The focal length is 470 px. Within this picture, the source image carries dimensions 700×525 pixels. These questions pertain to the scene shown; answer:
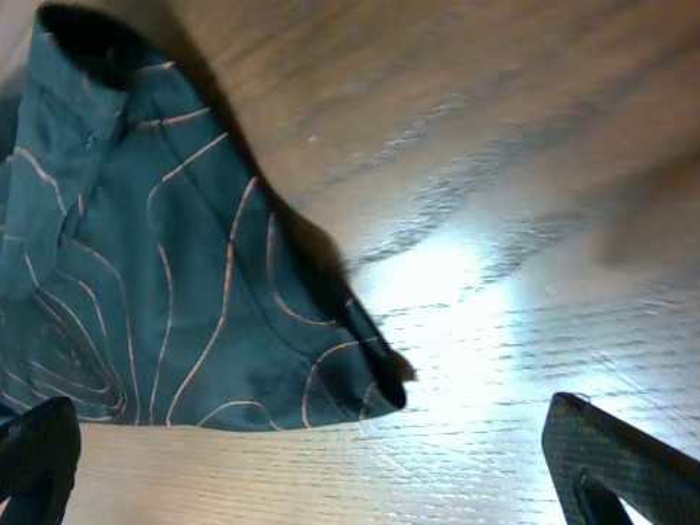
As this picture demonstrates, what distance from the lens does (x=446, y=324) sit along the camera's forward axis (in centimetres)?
14.0

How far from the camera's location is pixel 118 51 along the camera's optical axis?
5.01 inches

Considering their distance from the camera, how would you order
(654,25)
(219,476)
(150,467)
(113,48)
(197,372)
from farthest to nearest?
1. (150,467)
2. (219,476)
3. (197,372)
4. (113,48)
5. (654,25)

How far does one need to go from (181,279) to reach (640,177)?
0.418 ft

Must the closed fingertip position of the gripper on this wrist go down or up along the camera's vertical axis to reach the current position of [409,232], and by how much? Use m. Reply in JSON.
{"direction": "up", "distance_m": 0.042}

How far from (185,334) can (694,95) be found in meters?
0.148

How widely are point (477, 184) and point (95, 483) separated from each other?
0.314 m

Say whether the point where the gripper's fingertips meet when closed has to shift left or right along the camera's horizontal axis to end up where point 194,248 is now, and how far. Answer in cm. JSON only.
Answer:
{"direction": "left", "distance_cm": 4.0}

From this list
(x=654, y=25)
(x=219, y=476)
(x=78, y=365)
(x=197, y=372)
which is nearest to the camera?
(x=654, y=25)

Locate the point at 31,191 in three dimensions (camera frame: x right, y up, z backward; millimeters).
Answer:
(-102, 23, -142)

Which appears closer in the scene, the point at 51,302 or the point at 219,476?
the point at 51,302

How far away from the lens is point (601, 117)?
0.103 meters

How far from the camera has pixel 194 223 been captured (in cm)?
14.4

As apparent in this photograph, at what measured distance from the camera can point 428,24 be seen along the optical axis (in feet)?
0.348

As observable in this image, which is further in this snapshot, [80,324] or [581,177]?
[80,324]

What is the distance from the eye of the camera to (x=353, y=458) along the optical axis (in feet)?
0.599

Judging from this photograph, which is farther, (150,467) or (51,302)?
(150,467)

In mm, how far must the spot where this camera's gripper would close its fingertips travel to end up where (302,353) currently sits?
58

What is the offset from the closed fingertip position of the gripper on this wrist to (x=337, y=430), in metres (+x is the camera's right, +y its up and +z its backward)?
(0.004, -0.029, -0.085)

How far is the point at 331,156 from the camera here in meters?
0.129

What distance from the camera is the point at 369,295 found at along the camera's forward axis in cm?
14.5

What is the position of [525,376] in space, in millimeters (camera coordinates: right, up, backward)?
(49, -32, -138)

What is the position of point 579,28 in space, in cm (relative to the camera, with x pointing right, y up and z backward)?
(4.5, 4.6, -9.7)

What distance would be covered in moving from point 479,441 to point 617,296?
65mm

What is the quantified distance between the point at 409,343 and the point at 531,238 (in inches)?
1.95

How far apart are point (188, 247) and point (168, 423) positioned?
3.26 inches

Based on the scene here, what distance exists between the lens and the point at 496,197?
11.8 centimetres
